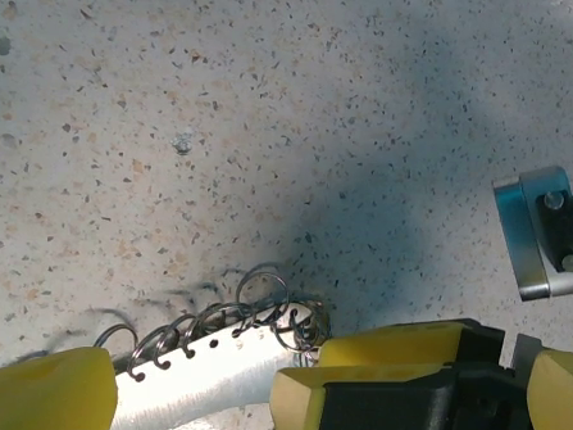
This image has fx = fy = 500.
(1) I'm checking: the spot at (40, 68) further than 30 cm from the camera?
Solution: No.
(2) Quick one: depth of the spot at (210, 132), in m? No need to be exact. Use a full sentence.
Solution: Seen from the camera, the spot at (210, 132) lies at a depth of 0.19 m.
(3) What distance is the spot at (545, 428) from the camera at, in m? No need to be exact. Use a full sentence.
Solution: The camera is separated from the spot at (545, 428) by 0.09 m.
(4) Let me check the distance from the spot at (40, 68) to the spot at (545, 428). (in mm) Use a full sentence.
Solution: The segment joining the spot at (40, 68) and the spot at (545, 428) has a length of 166 mm.
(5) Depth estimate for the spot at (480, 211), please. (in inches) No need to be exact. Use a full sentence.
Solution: Measured from the camera, the spot at (480, 211) is 12 in away.
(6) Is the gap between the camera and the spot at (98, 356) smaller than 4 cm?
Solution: No.
